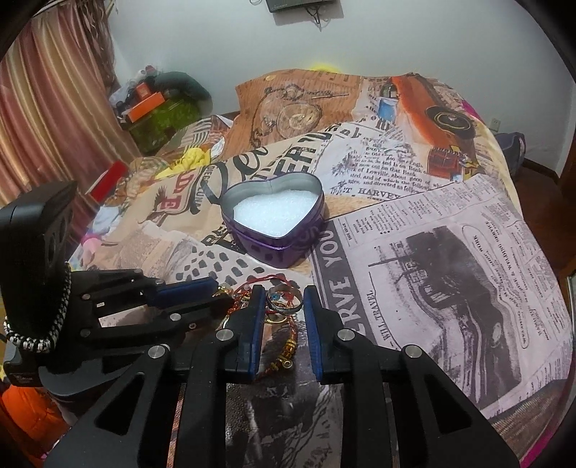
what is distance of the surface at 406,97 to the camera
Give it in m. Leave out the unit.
0.491
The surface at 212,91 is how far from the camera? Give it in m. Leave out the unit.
1.391
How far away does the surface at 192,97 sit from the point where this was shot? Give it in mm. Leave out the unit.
1365
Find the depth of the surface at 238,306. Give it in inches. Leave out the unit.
6.1
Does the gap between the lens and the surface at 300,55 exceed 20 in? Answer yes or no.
yes
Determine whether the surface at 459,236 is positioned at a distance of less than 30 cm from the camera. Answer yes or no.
yes
